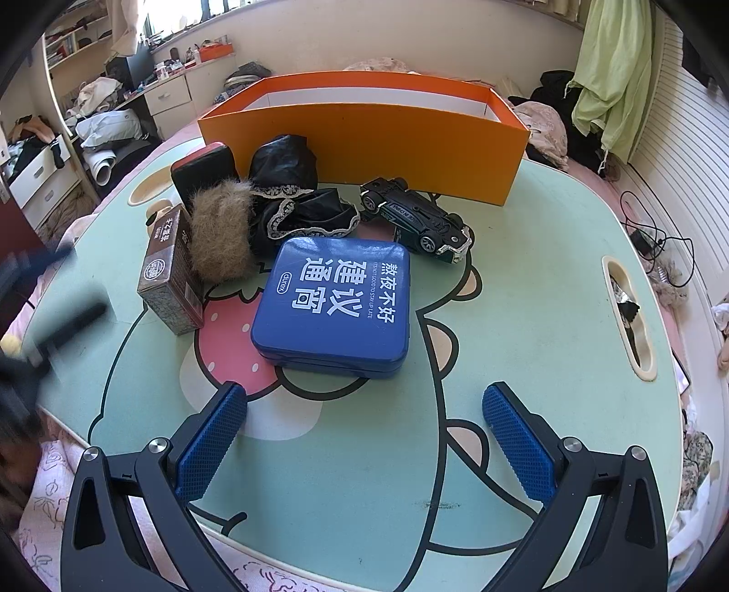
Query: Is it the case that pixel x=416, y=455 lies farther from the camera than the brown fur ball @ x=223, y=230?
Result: No
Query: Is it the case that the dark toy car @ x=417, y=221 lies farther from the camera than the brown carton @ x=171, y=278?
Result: Yes
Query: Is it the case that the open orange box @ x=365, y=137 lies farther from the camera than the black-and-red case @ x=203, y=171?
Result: Yes
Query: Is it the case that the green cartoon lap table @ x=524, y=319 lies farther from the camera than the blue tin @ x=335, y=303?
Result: Yes
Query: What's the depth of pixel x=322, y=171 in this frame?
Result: Around 189 mm
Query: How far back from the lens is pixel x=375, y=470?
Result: Around 96 mm
